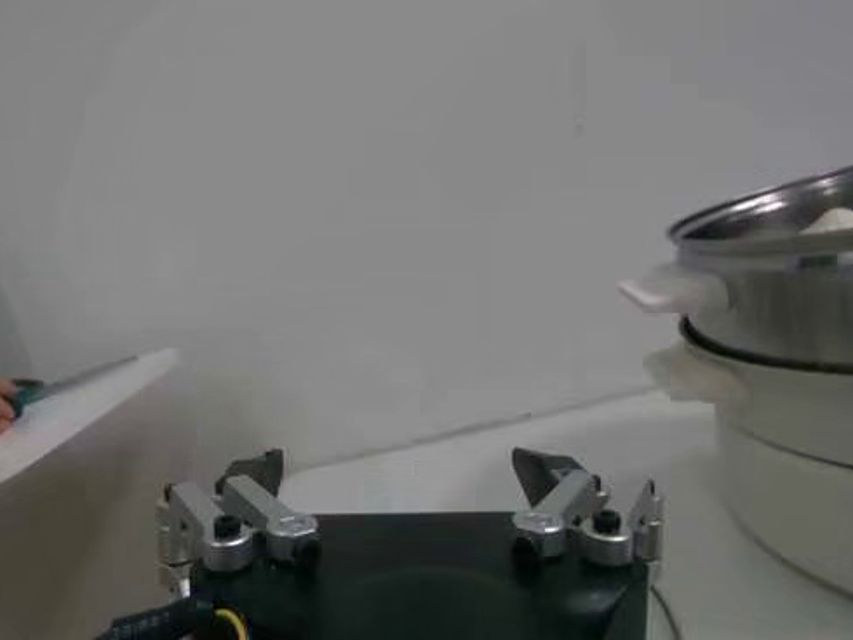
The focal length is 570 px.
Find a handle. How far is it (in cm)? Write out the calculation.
Position in the image: (679, 289)
Opposite edges: (620, 288), (726, 288)
Size in the image = 726 - 620 = 106 px
Real size ≈ 7.0 cm
Distance = focal length × real size / size in the image = 570 × 7.0 / 106 = 37.6 cm
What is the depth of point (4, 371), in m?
0.792
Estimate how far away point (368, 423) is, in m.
0.741
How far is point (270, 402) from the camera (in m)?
0.751
